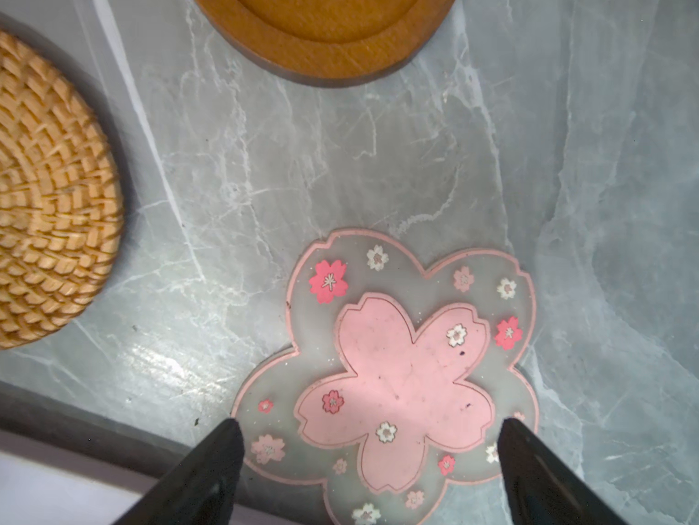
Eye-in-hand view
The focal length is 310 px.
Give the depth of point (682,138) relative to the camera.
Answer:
about 0.139m
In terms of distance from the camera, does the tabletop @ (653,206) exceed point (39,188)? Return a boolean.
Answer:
true
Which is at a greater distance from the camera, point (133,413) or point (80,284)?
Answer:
point (133,413)
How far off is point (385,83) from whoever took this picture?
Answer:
about 0.124m
